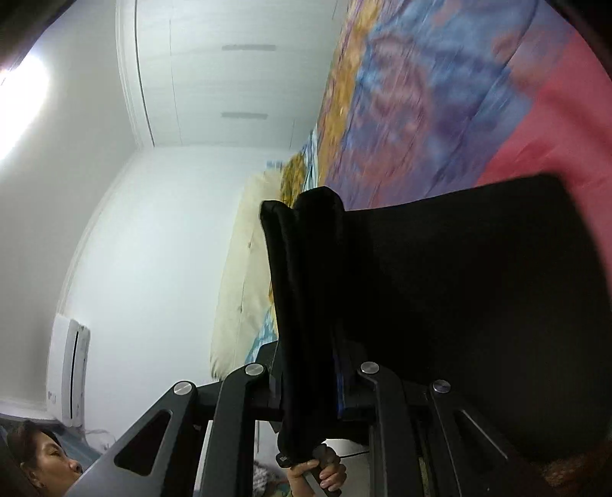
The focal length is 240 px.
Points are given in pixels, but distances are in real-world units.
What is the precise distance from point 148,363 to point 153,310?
1.236 ft

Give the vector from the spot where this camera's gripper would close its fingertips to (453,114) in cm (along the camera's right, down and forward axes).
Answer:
(18.0, -22.2, 8.1)

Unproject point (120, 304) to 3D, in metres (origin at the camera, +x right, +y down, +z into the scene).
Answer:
(-1.395, 0.316, 1.294)

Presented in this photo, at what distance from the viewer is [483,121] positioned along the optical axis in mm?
162

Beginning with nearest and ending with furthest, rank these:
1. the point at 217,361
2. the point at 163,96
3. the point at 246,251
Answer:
the point at 217,361, the point at 246,251, the point at 163,96

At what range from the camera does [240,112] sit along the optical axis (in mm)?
2170

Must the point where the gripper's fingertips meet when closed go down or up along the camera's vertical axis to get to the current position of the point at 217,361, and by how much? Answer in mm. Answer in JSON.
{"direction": "down", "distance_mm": 552}

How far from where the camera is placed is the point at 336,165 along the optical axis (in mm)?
842

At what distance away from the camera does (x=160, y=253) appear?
158.6 centimetres

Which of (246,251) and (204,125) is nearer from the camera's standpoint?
(246,251)

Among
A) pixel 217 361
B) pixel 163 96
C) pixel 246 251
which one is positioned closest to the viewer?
pixel 217 361

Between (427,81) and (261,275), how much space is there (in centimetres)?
135.8

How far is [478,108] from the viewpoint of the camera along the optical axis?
163 mm

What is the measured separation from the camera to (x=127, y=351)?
1147mm

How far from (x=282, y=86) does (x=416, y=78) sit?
2.289 m

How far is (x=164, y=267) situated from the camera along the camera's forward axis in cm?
153.2

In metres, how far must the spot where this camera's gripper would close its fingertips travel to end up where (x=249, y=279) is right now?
1.379

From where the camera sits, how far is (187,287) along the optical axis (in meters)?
1.489

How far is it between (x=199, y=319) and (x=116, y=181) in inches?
83.63

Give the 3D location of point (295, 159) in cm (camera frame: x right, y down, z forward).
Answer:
(-12.1, -84.7, 182.2)

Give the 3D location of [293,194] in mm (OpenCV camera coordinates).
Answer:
(-108, -443, 1504)

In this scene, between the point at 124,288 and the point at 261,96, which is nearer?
the point at 124,288

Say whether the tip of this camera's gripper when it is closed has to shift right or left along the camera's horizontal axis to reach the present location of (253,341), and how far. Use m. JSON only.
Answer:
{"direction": "left", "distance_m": 0.328}

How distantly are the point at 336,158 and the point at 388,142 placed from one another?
0.480 m

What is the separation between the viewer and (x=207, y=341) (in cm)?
132.8

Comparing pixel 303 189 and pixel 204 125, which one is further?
pixel 204 125

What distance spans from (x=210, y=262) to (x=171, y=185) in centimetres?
110.2
